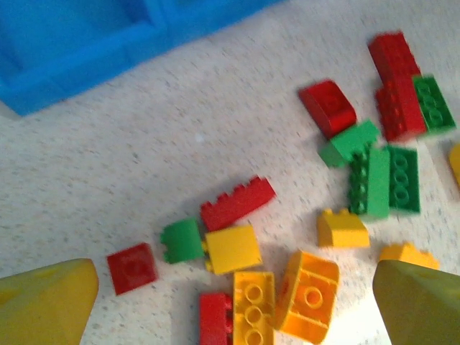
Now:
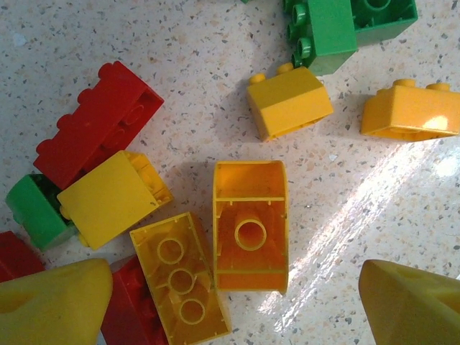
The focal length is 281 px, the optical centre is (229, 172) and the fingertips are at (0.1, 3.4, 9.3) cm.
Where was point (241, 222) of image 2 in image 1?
[310, 288]
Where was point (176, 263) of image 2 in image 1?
[254, 302]
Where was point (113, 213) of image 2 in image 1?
[234, 256]
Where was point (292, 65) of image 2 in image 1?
[348, 210]
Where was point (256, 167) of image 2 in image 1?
[320, 260]
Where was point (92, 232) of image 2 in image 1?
[217, 262]
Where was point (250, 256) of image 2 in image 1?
[309, 311]
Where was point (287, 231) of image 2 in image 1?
[334, 304]
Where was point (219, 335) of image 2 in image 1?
out of view
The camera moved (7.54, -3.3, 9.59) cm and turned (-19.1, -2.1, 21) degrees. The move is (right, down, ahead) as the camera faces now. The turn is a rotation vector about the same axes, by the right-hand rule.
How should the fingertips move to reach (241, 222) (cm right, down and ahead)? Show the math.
Same point in image 1: (310, 288)
Lens distortion: small
Without the rotation = (310, 288) rotated by (19.1, 2.1, -21) degrees = (334, 155)
Disparity in x = 334 - 241 = 93 px
Pixels from centre = 334 - 229 = 105 px
Depth = (focal length * move right - pixels from centre * move ahead) / disparity = (281 * 7.54 - 105 * 9.59) / 93 = (2118.74 - 1006.95) / 93 = 1111.79 / 93 = 12.0 cm
Right of the camera = (x - centre x) * depth / focal length = (241 - 229) * 12.0 / 281 = 0.5 cm
Down from the camera = (y - centre y) * depth / focal length = (222 - 172) * 12.0 / 281 = 2.1 cm
From the fingertips = (right, down, depth) - fingertips = (0.5, 2.1, 12.0) - (0.1, 3.4, 9.3) = (0.4, -1.3, 2.7) cm
Between the fingers? no
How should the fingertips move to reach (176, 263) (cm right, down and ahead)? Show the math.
Same point in image 1: (254, 302)
Lens distortion: small
Without the rotation = (254, 302) rotated by (19.1, 2.1, -21) degrees = (287, 185)
Disparity in x = 287 - 176 = 111 px
Pixels from centre = 287 - 229 = 58 px
Depth = (focal length * move right - pixels from centre * move ahead) / disparity = (281 * 7.54 - 58 * 9.59) / 111 = (2118.74 - 556.22) / 111 = 1562.52 / 111 = 14.1 cm
Right of the camera = (x - centre x) * depth / focal length = (176 - 229) * 14.1 / 281 = -2.7 cm
Down from the camera = (y - centre y) * depth / focal length = (263 - 172) * 14.1 / 281 = 4.6 cm
From the fingertips = (right, down, depth) - fingertips = (-2.7, 4.6, 14.1) - (0.1, 3.4, 9.3) = (-2.8, 1.2, 4.8) cm
Between the fingers? no
